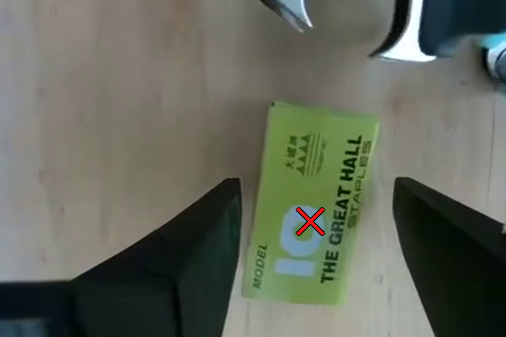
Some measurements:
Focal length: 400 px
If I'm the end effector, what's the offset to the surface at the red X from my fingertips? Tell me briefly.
0.005 metres to the left, 0.001 metres down and 0.008 metres back from the fingertips.

